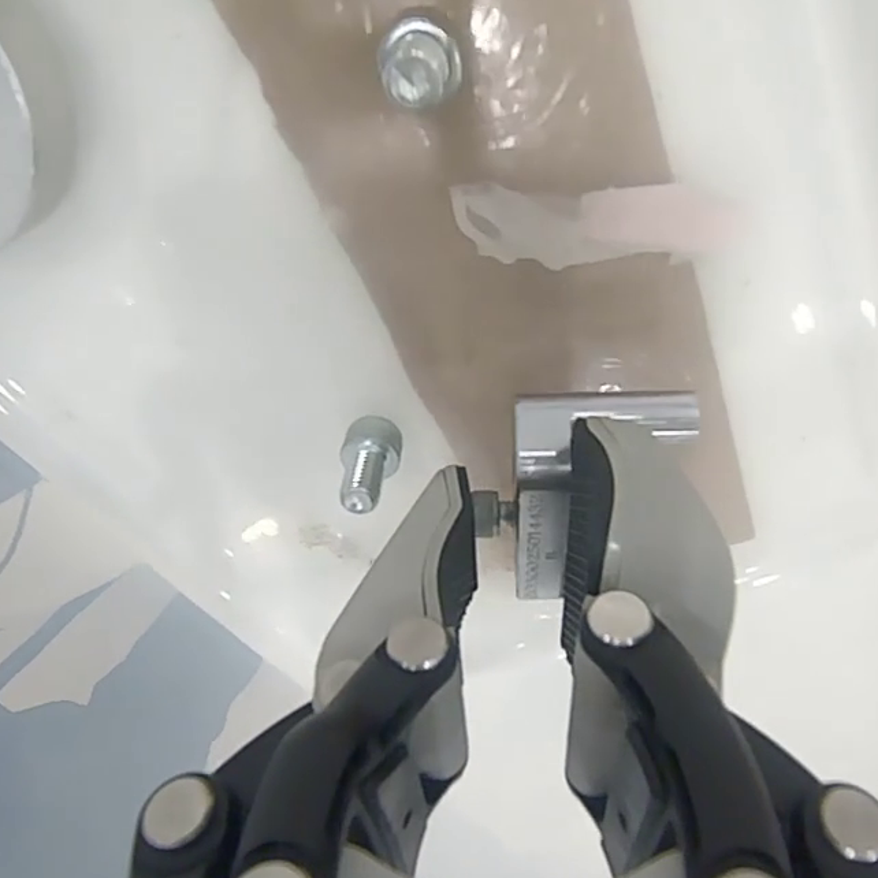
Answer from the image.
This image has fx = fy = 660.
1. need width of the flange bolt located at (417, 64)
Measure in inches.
0.5 inches
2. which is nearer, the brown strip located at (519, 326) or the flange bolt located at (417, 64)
the flange bolt
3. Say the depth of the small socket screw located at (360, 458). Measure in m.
0.137 meters
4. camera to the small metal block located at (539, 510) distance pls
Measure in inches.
5.1 inches
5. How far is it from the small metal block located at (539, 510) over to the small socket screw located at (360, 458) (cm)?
4.0 centimeters
